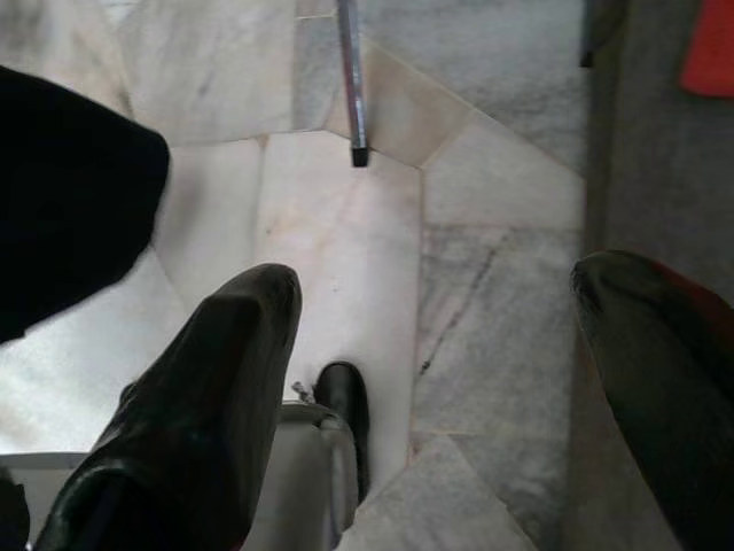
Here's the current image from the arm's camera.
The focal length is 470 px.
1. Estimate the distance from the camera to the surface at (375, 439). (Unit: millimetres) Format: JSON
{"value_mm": 625}
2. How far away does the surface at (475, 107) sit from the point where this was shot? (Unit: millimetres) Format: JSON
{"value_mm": 630}
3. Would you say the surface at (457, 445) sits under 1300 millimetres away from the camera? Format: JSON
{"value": true}
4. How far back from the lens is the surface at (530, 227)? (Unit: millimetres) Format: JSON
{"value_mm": 619}
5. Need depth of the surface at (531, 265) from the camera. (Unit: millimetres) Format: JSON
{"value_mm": 617}
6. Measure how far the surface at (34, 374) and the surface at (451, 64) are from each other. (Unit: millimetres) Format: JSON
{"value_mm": 742}
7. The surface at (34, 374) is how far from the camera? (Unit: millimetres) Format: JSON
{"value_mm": 672}
